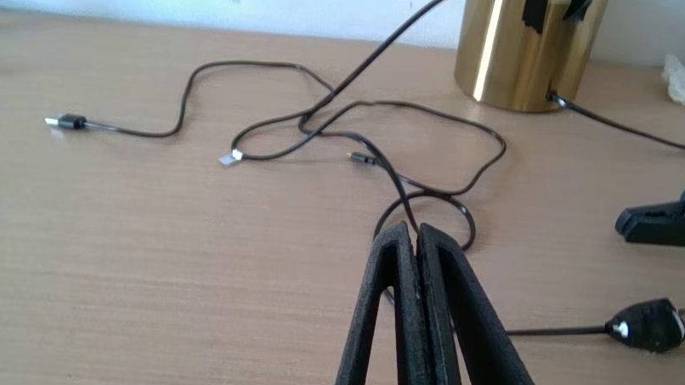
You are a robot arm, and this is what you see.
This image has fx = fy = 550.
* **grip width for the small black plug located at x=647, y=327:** 3.2 centimeters
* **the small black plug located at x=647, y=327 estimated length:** 4.6 centimeters
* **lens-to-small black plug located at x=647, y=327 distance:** 33.7 centimeters
